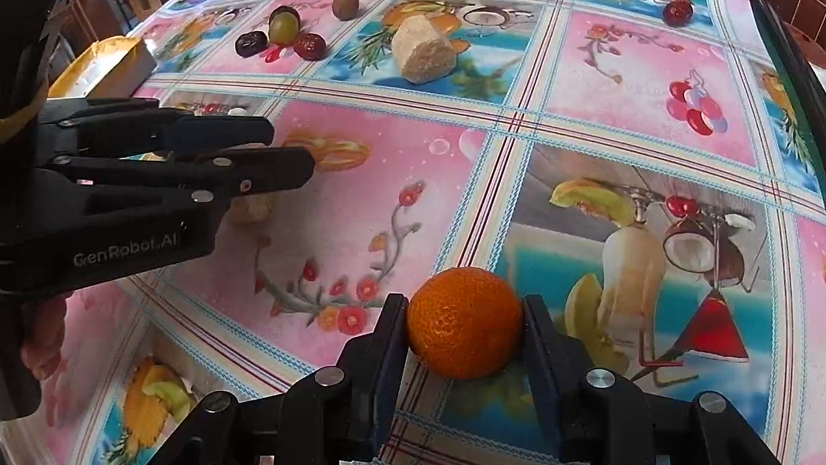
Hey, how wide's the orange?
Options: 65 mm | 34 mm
34 mm
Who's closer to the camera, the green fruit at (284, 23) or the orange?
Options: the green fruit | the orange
the orange
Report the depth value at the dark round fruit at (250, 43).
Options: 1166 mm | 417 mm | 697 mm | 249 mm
249 mm
